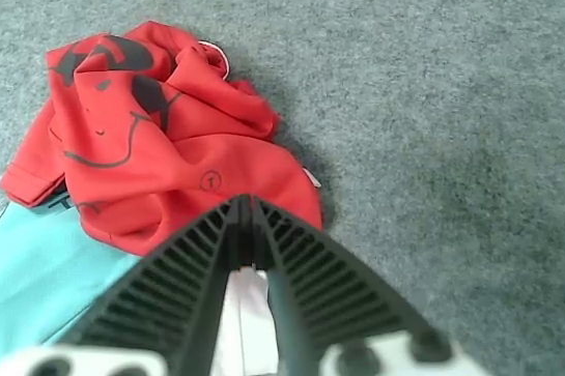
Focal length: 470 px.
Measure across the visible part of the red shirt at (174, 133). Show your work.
Physical span ≈ 17.4 cm
Opposite edges: (15, 158), (277, 118)
Span in the image = √((277 - 15)² + (158 - 118)²) = 265 px
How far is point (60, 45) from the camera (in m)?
0.38
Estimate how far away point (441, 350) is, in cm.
7.5
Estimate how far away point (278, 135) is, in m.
0.32
